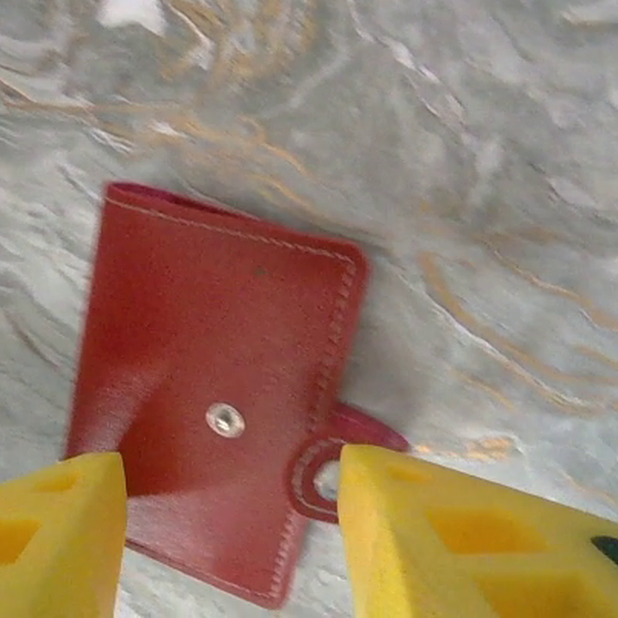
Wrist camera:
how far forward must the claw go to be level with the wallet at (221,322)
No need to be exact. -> approx. 0.06 meters
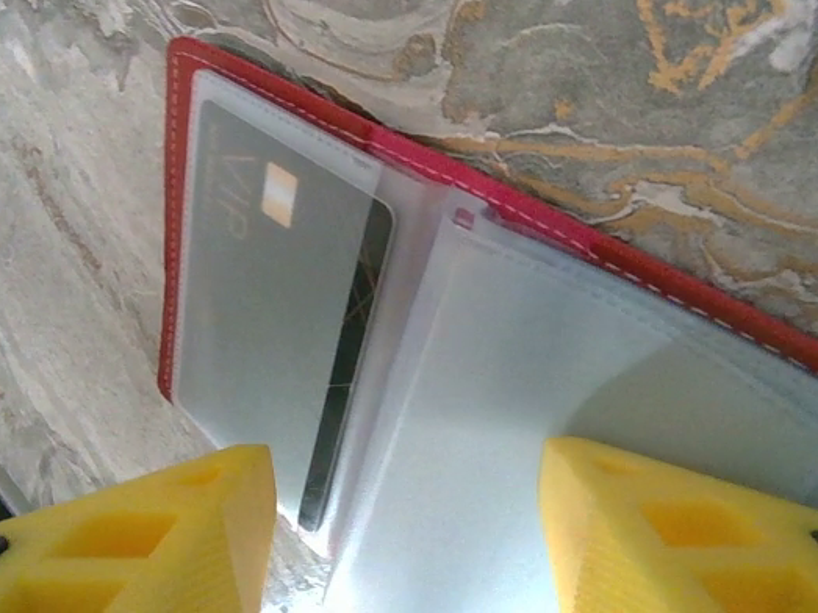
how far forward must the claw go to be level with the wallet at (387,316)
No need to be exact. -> approx. 0.02 meters
